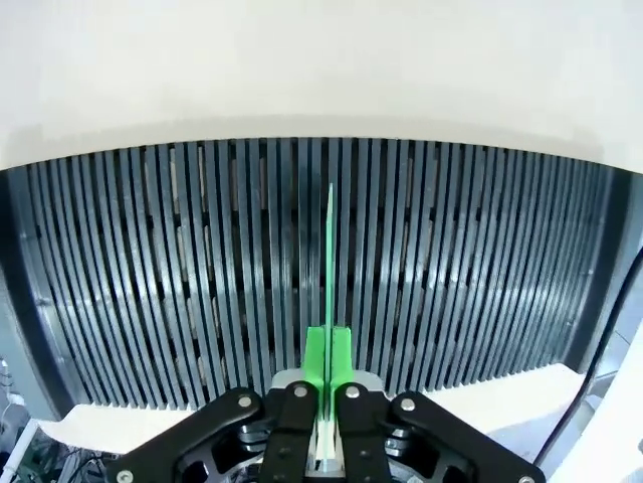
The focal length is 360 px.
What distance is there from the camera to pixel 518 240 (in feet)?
0.707

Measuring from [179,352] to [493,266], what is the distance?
210mm

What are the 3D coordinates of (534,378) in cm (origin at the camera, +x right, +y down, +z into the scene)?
(21.4, 12.7, 30.0)

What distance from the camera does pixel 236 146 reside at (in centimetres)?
17.5

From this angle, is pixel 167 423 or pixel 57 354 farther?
pixel 167 423

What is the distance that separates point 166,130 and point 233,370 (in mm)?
153

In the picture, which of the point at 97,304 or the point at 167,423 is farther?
the point at 167,423

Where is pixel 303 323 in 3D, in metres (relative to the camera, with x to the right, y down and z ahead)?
(-0.010, 0.043, 0.214)

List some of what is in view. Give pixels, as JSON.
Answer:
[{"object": "BCB", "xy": [330, 272]}]

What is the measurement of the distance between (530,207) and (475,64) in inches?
3.92

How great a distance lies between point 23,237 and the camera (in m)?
0.166

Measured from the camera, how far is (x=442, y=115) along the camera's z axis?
0.664ft

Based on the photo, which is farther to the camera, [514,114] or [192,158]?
[514,114]

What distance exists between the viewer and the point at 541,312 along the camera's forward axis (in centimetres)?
24.2

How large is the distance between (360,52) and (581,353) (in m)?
0.294

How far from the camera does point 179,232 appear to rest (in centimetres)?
18.8

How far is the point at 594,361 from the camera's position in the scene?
24.4cm

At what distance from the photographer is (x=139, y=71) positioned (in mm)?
169
